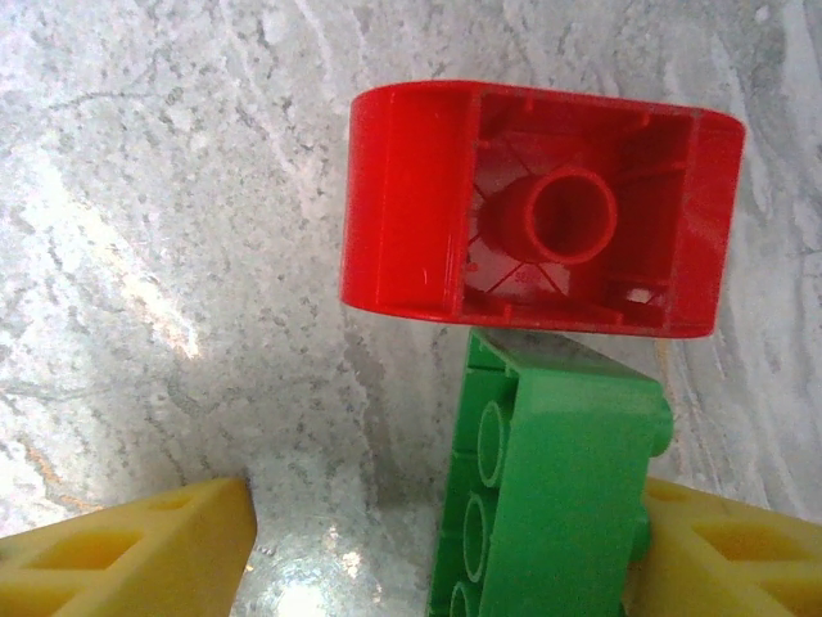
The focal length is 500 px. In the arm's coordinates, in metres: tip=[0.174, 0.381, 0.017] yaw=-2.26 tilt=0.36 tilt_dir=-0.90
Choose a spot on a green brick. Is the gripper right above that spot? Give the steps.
Green brick: at (552, 503)
Spot straight below the gripper: (417, 494)
Gap right in the image ≈ 0.015 m
Gap up in the image ≈ 0.013 m
Image right, in the arm's axes = (cos(yaw), sin(yaw)) = (cos(-2.26), sin(-2.26)) = (-0.636, -0.772)
Image up, in the arm's axes = (-sin(yaw), cos(yaw)) = (0.772, -0.636)
Move = gap right * image right + gap up * image up = 0.015 * (-0.636, -0.772) + 0.013 * (0.772, -0.636) = (0.000, -0.020) m
Goal = tip + move = (0.174, 0.381) + (0.000, -0.020) = (0.174, 0.361) m
Length of the move = sqrt(0.000^2 + (-0.020)^2) = 0.02000 m
Lined up (within 0.02 m)? 0.02000 >= 0.02, so no
